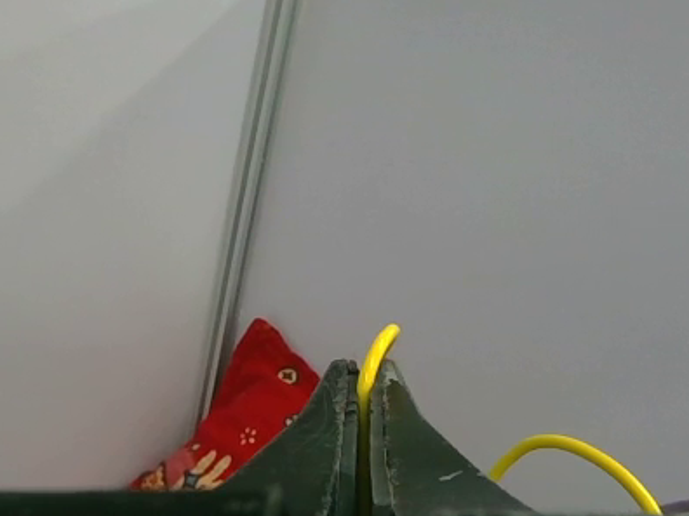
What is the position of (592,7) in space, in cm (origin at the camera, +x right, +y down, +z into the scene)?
(26.4, -26.6, 72.4)

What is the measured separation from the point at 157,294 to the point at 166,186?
0.469ft

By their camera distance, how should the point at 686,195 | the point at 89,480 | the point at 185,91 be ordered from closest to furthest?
the point at 686,195
the point at 185,91
the point at 89,480

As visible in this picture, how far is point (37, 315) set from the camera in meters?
0.733

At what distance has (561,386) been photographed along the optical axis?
764 millimetres

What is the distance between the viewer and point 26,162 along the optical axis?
67.2 centimetres

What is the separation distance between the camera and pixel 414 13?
82.6 cm

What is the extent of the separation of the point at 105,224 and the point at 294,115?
29.3cm

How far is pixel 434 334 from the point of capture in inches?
33.08

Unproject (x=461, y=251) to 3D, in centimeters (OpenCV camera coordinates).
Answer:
(14.1, -0.8, 81.5)

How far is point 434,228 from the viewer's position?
0.832m

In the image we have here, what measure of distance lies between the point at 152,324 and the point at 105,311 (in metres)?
0.084

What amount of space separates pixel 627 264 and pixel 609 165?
0.108 meters

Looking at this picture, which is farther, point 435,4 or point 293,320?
point 293,320

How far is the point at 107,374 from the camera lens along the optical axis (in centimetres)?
84.7

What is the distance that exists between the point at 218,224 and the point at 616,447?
57.9 centimetres

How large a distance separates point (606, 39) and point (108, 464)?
800 mm

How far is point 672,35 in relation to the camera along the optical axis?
2.254 feet

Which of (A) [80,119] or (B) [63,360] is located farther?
(B) [63,360]

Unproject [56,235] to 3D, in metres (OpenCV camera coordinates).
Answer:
(-0.305, -0.024, 0.726)

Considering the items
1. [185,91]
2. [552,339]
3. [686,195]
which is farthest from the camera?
[185,91]

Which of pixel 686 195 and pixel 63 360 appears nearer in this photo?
pixel 686 195

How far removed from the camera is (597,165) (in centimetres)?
73.1
